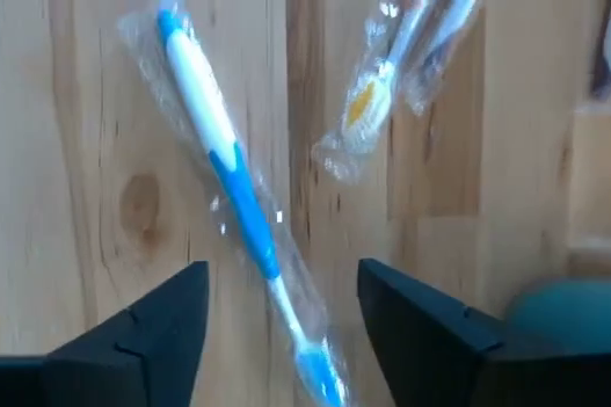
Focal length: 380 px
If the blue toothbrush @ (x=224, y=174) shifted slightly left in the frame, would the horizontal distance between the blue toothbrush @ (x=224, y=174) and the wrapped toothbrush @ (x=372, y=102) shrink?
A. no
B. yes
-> A
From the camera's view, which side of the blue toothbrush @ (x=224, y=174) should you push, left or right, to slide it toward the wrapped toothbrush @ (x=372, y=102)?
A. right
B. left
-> B
